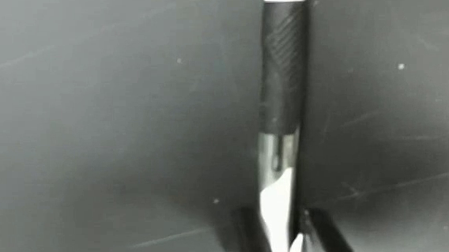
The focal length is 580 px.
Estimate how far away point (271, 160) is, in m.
0.17
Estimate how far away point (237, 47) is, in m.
0.17
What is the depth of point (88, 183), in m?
0.18
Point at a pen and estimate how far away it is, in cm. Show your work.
Location: (283, 24)
Edge pixels: (260, 114), (300, 115)
Size in pixels = sqrt((300 - 260)^2 + (115 - 114)^2) = 40 px
Real size: about 1.1 cm
Distance = focal length * real size / size in pixels = 580 * 1.1 / 40 = 15.9 cm
